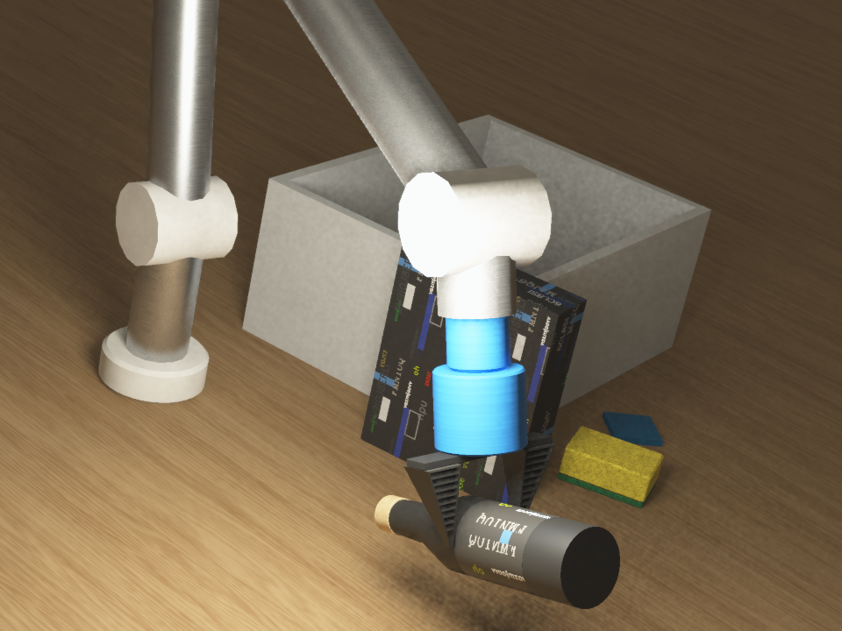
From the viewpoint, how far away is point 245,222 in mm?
2207

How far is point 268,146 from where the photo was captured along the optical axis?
2.44 meters

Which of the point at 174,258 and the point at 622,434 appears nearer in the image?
the point at 174,258

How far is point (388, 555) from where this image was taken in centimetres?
162.4

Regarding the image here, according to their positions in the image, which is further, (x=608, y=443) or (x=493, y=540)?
(x=608, y=443)

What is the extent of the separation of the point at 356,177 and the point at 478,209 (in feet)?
2.12

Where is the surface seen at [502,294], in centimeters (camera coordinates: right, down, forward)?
(6.0, -1.6, 139.2)

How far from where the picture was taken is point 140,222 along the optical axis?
1.72 m

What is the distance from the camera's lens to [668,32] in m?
3.33

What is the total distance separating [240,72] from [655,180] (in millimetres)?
605

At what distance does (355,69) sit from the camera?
1.46 metres

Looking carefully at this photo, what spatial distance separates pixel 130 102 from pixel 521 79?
0.69m

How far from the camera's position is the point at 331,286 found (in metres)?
1.87

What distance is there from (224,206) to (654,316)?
21.51 inches

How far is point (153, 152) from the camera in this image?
67.31 inches

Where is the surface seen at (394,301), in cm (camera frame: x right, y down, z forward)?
(-2.5, -1.3, 173.2)

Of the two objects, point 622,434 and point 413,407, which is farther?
point 622,434
